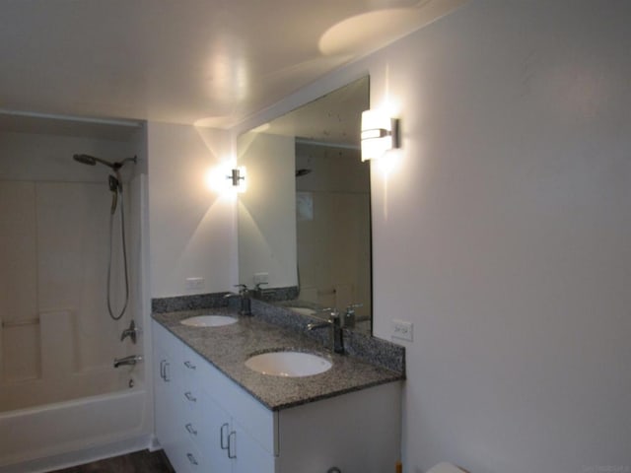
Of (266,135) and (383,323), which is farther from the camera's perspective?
(266,135)

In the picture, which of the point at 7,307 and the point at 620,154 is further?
the point at 7,307

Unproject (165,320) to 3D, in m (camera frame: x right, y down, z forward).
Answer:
(-0.99, 0.56, 2.89)

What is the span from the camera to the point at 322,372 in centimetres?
183

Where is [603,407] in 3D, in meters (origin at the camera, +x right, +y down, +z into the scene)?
(0.75, 0.45, 1.14)

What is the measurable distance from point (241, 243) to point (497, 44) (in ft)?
7.50

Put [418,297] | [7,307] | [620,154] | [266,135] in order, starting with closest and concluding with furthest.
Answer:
1. [620,154]
2. [418,297]
3. [266,135]
4. [7,307]

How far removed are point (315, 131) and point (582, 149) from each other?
1478 mm

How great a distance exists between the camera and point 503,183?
54.9 inches

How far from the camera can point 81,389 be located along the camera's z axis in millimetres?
3643

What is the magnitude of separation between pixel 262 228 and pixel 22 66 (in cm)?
158

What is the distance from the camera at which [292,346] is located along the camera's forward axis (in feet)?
7.25

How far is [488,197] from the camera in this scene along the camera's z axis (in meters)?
1.44

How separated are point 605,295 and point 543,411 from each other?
1.31 feet

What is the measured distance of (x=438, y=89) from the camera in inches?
63.3

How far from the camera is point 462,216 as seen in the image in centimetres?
153

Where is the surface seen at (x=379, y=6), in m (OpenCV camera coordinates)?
(0.22, -0.78, 1.49)

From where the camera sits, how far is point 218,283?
334 centimetres

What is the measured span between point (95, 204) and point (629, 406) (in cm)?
379

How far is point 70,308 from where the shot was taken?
364cm

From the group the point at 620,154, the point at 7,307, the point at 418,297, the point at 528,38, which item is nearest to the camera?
the point at 620,154

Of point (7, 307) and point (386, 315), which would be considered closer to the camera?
point (386, 315)

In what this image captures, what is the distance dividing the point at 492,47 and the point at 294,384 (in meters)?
1.37
